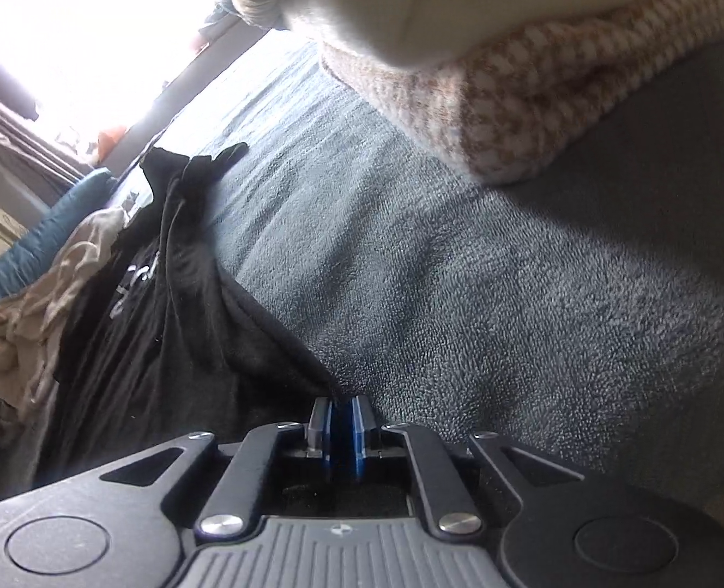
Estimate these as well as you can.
Any shirt in view?
Yes.
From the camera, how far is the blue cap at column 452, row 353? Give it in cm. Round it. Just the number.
Not in view.
What depth does the camera see the spot at pixel column 110, row 474 at? Give it in cm. Round it. Just the number.
6
